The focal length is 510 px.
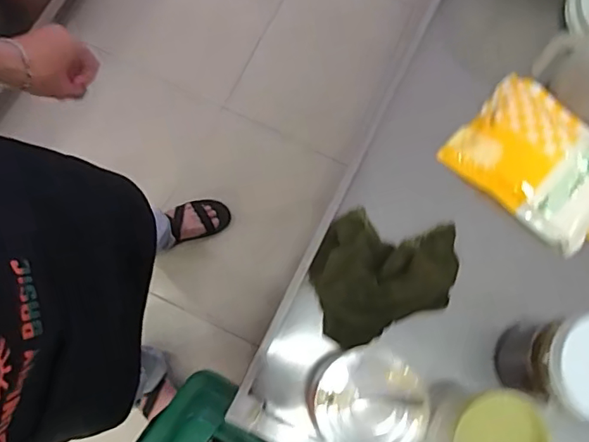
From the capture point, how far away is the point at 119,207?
27.24 inches

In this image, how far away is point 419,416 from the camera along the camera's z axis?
1.463ft

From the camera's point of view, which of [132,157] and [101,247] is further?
[132,157]

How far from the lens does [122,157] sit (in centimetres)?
159.7

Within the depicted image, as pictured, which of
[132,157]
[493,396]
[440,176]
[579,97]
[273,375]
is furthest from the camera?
[132,157]

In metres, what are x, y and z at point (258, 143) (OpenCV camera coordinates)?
(-0.113, -0.244, 1.631)

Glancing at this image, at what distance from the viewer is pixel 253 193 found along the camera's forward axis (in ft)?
5.193

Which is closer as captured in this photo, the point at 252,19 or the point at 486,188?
the point at 486,188

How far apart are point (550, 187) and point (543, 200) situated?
0.016 m

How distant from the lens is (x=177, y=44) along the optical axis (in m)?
1.682

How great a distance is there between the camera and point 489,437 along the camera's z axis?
1.323 ft

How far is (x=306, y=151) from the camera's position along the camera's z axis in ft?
5.240

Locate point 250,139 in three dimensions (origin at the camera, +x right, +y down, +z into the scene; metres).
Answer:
(-0.139, -0.257, 1.637)

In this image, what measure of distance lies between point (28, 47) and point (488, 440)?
2.094 feet

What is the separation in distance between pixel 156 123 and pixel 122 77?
0.181 meters

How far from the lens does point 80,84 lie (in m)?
0.656

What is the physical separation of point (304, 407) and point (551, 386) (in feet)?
0.758

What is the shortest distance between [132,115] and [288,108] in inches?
19.28

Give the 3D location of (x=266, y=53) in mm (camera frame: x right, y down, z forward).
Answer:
(-90, -541, 1678)

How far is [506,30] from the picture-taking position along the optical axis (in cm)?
92.3

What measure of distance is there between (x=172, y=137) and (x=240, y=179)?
10.15 inches

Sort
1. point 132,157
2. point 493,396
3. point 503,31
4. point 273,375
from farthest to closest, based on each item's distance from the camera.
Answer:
point 132,157, point 503,31, point 273,375, point 493,396

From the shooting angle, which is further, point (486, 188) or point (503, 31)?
point (503, 31)
